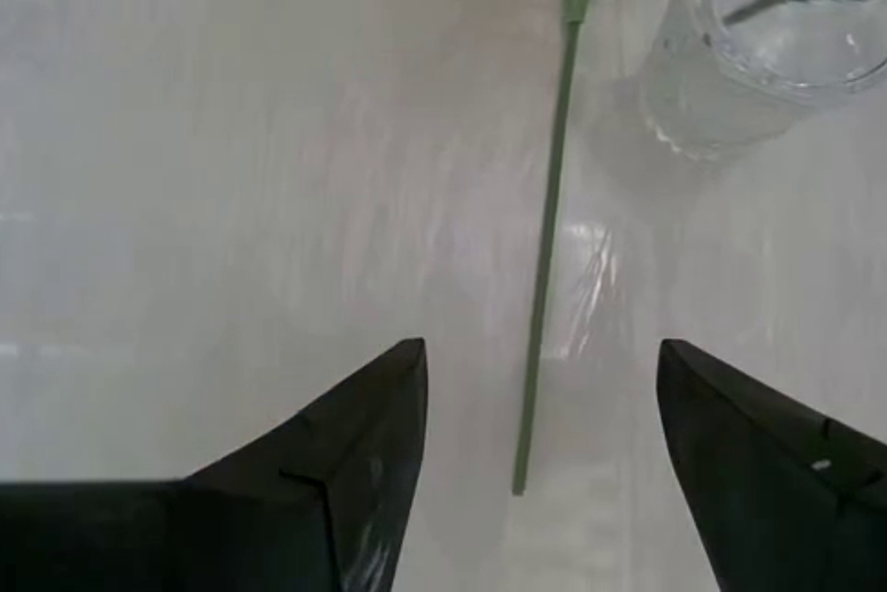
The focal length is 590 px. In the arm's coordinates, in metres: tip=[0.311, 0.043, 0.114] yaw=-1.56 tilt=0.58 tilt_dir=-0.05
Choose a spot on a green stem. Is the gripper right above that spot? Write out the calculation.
Green stem: at (574, 24)
Going straight down, the gripper lands at: (503, 384)
Error right in the image ≈ 0.031 m
Error up in the image ≈ 0.153 m
Image right, in the arm's axes = (cos(yaw), sin(yaw)) = (cos(-1.56), sin(-1.56)) = (0.011, -1.000)
Image up, in the arm's axes = (-sin(yaw), cos(yaw)) = (1.000, 0.011)
Move = error right × image right + error up × image up = 0.031 × (0.011, -1.000) + 0.153 × (1.000, 0.011) = (0.153, -0.029) m
Target = tip + move = (0.311, 0.043) + (0.153, -0.029) = (0.464, 0.014) m
Length of the move = √(0.153² + (-0.029)²) = 0.156 m
Lined up (within 0.02 m)? 0.156 ≥ 0.02, so no
